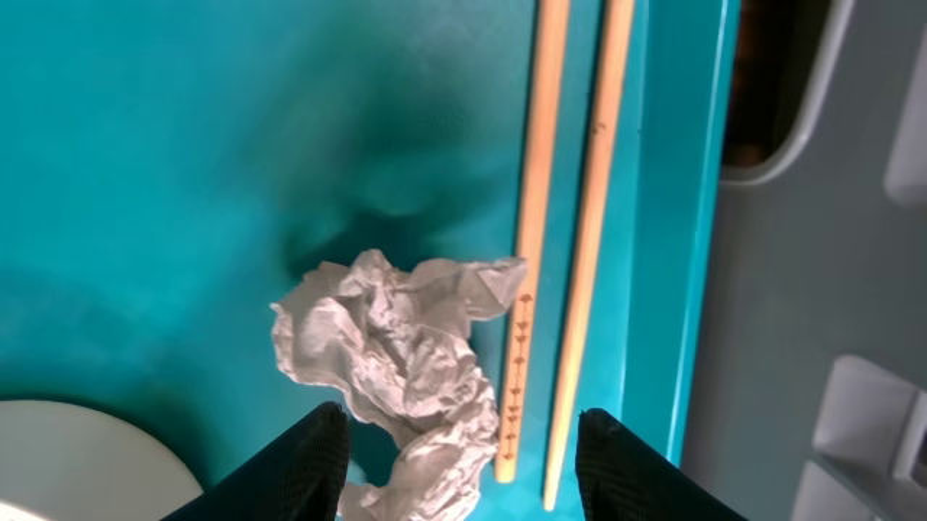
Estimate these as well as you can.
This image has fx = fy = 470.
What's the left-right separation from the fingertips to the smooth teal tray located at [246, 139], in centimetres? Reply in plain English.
5.8 cm left, roughly.
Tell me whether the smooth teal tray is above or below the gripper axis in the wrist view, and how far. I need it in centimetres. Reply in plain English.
A correction of 4.6 cm up.
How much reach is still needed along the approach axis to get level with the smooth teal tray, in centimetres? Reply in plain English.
Close to 5.7 cm.
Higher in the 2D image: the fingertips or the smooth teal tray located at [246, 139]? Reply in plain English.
In the 2D image, the smooth teal tray located at [246, 139] appears higher than the fingertips.
